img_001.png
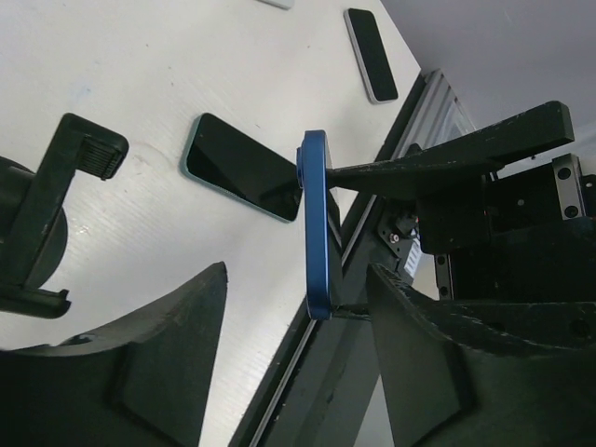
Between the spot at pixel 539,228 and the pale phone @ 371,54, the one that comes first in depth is the spot at pixel 539,228.
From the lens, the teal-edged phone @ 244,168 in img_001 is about 39.2 cm away.
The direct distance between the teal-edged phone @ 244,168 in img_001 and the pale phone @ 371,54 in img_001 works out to 31.5 cm.
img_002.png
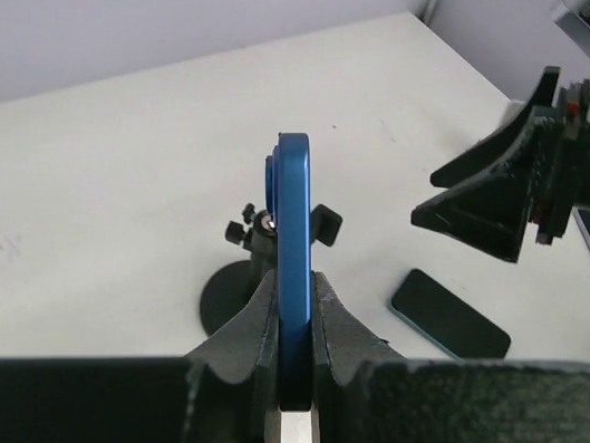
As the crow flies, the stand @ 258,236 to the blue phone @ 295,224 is 24.1 cm.
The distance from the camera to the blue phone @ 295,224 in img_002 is 10.6 cm.
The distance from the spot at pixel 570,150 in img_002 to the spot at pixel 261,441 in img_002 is 25.5 cm.
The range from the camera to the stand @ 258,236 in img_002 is 34.5 cm.
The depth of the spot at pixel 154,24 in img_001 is 35.1 cm.
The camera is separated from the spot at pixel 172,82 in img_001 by 35.7 cm.
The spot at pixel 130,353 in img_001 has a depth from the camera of 6.8 cm.
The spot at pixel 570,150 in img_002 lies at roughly 24.5 cm from the camera.
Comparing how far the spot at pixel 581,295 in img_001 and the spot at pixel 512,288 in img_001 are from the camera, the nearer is the spot at pixel 581,295 in img_001.
